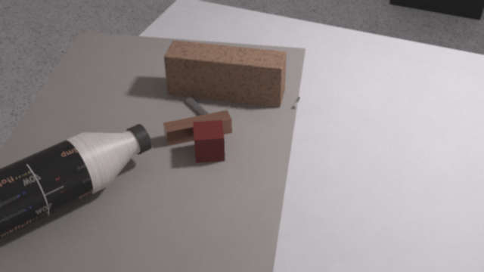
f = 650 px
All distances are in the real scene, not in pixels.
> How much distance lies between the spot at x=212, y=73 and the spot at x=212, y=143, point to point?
4.5 inches
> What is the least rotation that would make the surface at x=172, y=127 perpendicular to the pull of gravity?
2 deg
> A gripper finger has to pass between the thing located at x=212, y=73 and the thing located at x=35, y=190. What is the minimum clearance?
4.3 inches
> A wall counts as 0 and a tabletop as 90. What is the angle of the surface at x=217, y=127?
90 deg
